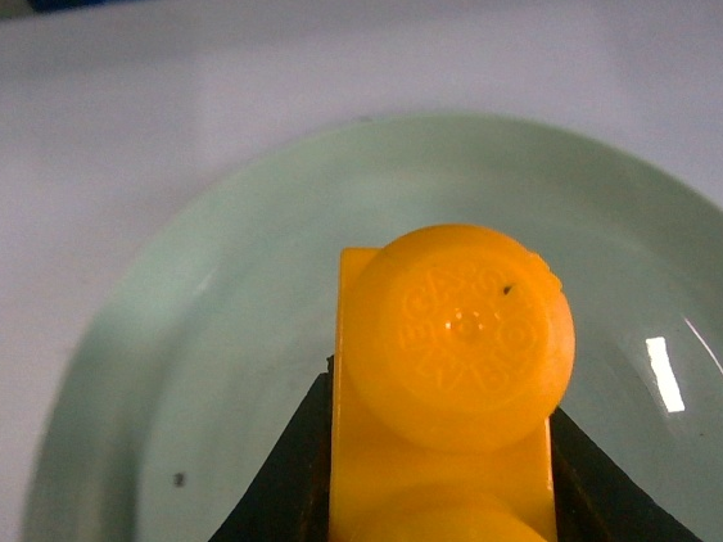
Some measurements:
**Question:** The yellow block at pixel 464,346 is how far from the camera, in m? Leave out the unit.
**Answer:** 0.065

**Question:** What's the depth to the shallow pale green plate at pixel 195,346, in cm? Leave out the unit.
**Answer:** 14.4

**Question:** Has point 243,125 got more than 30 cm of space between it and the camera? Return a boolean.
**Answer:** false

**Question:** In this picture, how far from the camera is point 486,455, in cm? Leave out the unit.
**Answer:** 6.9

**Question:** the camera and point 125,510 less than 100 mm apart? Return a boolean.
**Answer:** false

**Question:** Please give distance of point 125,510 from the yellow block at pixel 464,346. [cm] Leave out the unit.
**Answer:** 11.0

